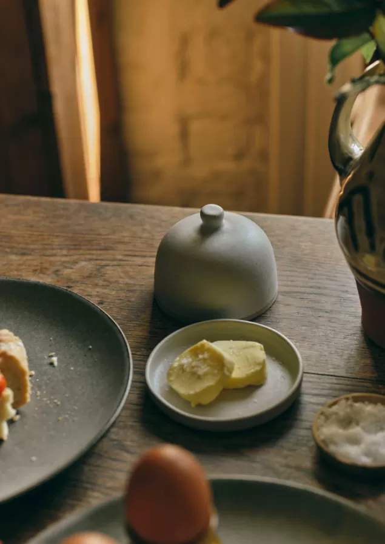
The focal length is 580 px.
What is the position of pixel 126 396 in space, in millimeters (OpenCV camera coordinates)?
(-59, 111, 518)

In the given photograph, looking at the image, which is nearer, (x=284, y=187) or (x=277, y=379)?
(x=277, y=379)

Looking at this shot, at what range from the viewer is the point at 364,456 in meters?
0.47

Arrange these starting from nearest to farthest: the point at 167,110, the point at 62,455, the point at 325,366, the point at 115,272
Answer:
the point at 62,455, the point at 325,366, the point at 115,272, the point at 167,110

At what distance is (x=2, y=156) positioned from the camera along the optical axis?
5.50 feet

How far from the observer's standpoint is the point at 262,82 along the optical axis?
162 centimetres

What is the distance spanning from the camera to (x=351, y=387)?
0.57m

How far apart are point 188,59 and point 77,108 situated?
0.35 m

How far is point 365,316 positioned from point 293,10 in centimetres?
32

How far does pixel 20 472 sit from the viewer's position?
481 mm

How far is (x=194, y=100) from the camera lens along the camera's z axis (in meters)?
1.68

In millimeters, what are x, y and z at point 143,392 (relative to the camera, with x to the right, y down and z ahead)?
(-49, 120, 576)

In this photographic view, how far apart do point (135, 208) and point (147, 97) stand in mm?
843

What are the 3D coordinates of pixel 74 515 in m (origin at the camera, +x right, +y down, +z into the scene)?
(-0.08, 0.17, 0.40)

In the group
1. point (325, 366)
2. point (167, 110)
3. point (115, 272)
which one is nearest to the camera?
point (325, 366)

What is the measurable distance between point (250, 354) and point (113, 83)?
4.25 feet

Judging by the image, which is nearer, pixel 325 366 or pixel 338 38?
pixel 338 38

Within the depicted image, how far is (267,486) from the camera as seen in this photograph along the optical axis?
1.39 feet

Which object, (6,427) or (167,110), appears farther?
(167,110)

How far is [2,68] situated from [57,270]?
989 mm

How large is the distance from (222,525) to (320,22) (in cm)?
39

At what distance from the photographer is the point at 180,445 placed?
0.51 metres

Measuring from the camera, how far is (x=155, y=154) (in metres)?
1.79
